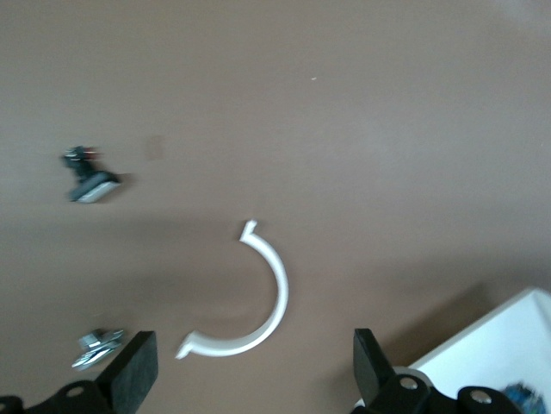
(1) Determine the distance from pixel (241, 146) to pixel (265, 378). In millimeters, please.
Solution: 307 millimeters
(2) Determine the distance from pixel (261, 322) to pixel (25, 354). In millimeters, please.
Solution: 299 millimeters
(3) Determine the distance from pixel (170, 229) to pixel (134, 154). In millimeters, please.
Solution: 101 millimeters
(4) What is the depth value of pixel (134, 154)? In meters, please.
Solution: 0.405 meters
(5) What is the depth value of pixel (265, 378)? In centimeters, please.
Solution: 44.6 centimeters
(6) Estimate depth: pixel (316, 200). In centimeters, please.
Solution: 42.8 centimeters
